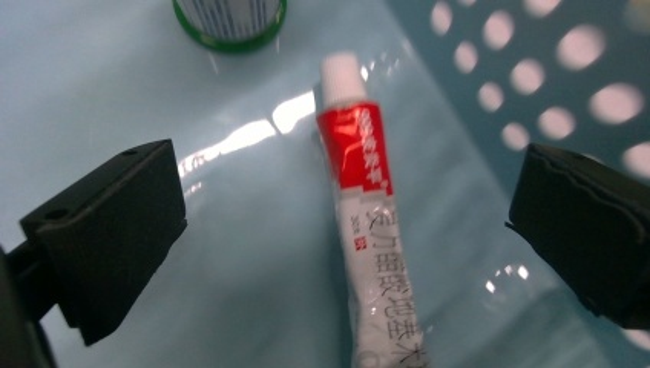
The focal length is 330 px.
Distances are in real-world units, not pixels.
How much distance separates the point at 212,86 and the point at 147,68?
0.02 m

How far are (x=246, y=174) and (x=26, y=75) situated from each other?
0.265 feet

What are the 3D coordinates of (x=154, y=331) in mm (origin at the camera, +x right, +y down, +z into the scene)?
(-57, 49, 110)

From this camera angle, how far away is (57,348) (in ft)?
0.34

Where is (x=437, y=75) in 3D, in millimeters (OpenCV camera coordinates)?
(41, -40, 122)

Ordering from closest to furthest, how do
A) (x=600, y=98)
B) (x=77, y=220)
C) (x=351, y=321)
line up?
(x=77, y=220) → (x=600, y=98) → (x=351, y=321)

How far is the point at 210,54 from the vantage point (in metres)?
0.12

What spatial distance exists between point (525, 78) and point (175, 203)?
9.8 centimetres

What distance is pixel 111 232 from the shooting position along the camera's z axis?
2.40 inches

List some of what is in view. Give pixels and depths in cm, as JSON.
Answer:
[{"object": "red-and-white tube", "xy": [368, 230], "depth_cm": 10.0}]

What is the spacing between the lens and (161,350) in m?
0.11

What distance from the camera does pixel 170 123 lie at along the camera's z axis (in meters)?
0.12

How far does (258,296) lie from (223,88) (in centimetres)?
7.4

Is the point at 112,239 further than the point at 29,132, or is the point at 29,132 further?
the point at 29,132

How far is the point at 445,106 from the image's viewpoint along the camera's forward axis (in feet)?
0.41

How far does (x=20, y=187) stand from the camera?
0.11m

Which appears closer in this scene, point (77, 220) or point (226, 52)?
point (77, 220)

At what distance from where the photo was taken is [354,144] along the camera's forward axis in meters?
0.10
